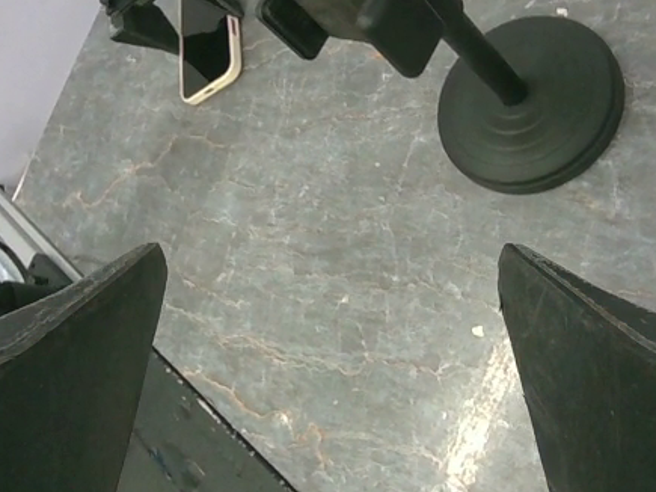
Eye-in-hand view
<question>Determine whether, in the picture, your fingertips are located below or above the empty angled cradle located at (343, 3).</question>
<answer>below</answer>
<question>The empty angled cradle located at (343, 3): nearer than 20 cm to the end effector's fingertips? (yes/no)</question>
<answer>yes</answer>
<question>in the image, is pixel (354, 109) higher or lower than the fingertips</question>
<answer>higher</answer>
